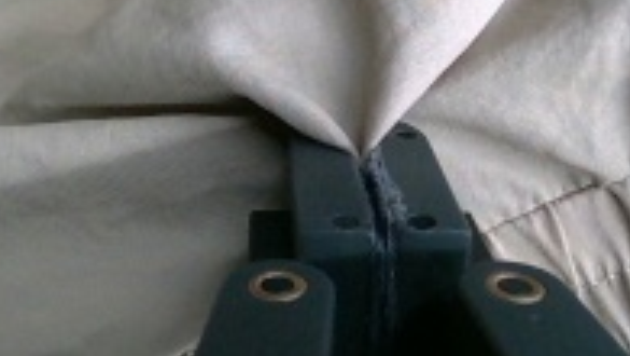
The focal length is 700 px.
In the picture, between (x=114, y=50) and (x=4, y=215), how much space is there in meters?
0.03

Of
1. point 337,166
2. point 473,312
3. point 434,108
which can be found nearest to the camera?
point 473,312

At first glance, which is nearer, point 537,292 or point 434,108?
point 537,292

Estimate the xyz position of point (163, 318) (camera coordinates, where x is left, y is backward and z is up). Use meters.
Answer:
(0.025, -0.117, -0.023)

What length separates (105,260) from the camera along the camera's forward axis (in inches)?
4.58

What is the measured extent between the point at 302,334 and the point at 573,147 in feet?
0.33

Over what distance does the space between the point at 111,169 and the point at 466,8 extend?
67 mm

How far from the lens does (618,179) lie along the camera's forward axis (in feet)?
0.50

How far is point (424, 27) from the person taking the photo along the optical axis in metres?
0.12

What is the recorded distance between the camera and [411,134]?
0.11 meters

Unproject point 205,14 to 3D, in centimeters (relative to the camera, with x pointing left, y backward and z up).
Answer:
(1.8, -11.1, 2.6)

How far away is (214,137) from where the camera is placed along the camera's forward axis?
0.12 m

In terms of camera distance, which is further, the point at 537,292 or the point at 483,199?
the point at 483,199

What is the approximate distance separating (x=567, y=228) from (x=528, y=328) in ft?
0.29

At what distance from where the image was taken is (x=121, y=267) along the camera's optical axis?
117 mm

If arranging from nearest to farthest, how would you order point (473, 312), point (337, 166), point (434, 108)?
point (473, 312)
point (337, 166)
point (434, 108)

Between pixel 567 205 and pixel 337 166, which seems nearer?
pixel 337 166

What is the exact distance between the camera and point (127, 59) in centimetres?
11.1

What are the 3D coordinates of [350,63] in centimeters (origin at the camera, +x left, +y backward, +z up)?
(-0.6, -11.8, 2.0)

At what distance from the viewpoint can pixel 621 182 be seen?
15.3cm

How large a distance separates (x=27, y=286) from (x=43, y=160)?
0.02m

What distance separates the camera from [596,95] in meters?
0.15
